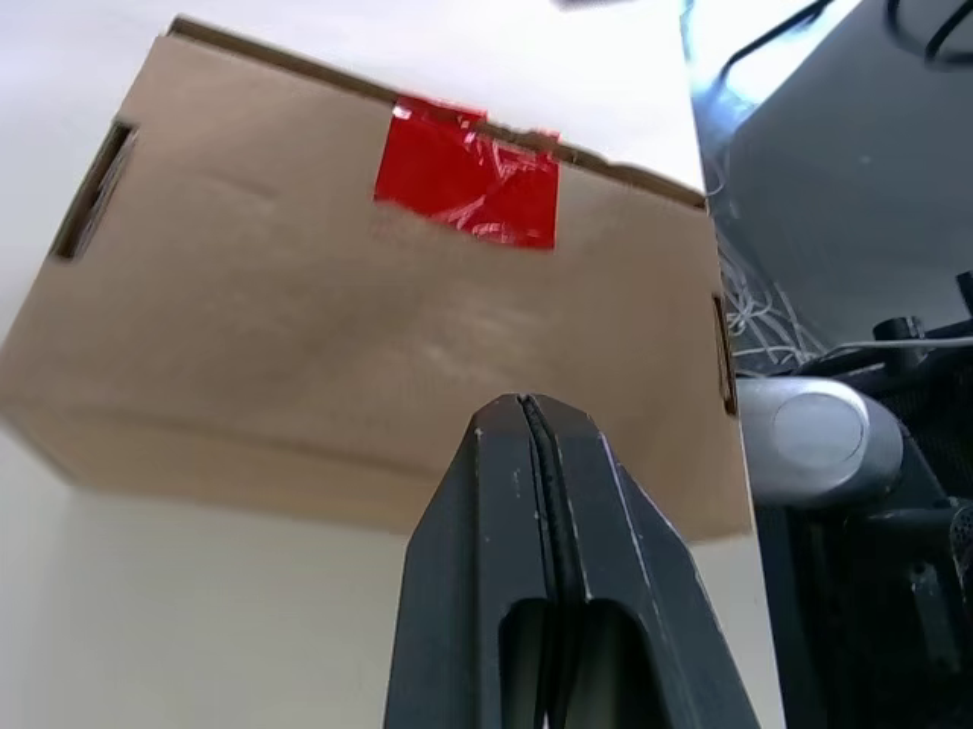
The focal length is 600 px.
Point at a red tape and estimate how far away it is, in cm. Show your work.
Position in the image: (465, 173)
Edges: (384, 151), (557, 194)
Size in the image = sqrt((557 - 384)^2 + (194 - 151)^2) = 178 px
True size: about 3.7 cm
Distance = focal length * true size / size in the image = 600 * 3.7 / 178 = 12.5 cm
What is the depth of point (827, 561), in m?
0.38
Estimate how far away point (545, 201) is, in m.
0.13
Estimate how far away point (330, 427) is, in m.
0.10
